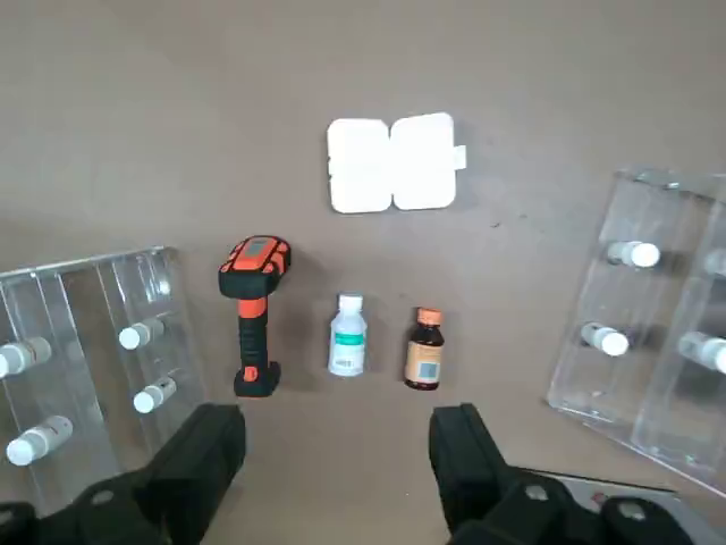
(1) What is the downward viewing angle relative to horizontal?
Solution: 82°
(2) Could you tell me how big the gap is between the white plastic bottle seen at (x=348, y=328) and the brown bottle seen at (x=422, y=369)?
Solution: 5.1 cm
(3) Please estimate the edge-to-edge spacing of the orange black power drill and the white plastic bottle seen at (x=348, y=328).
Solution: 5.7 cm
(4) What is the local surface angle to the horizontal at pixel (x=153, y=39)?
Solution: 0°
